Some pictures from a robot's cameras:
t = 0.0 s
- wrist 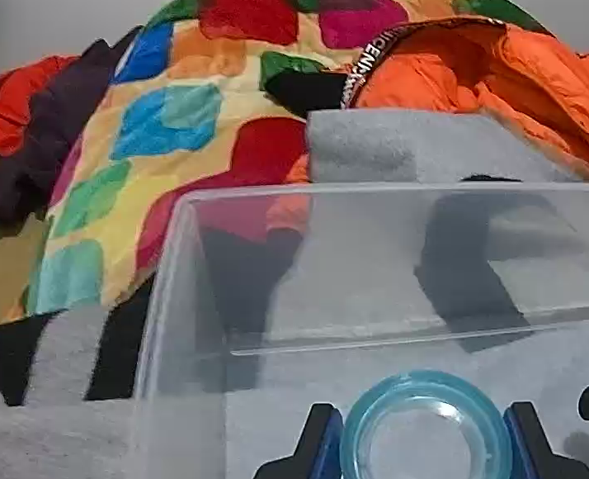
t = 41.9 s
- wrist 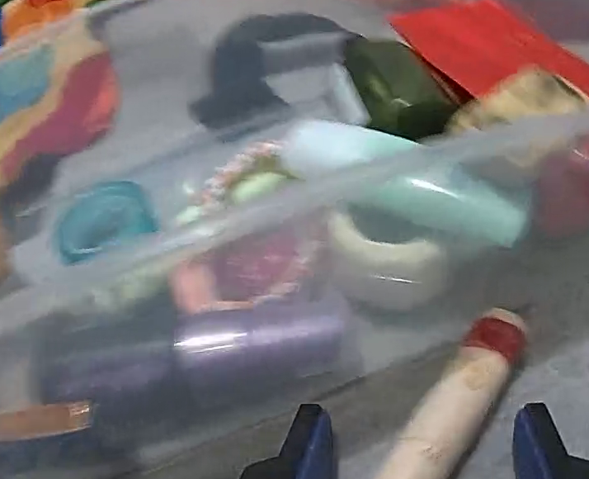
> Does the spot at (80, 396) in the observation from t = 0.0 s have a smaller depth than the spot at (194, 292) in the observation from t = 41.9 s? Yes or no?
No
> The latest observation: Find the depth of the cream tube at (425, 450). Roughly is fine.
103 millimetres
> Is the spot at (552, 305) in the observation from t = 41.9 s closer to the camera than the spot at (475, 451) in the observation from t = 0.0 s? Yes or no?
No
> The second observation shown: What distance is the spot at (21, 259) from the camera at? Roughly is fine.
197 millimetres
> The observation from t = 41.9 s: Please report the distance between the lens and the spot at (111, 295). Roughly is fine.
80 millimetres
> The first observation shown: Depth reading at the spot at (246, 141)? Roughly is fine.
531 millimetres
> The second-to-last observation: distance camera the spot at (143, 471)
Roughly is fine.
103 millimetres
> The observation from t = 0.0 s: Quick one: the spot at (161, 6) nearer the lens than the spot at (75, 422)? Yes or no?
No
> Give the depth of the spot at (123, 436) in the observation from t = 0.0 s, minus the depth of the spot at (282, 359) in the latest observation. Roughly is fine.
70 millimetres
